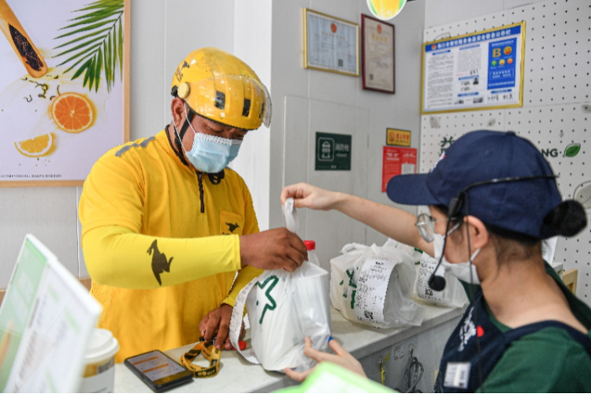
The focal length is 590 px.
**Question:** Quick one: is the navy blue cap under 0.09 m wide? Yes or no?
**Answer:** no

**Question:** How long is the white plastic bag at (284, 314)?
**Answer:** 0.35 m

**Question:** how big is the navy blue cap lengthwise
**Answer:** 0.27 m

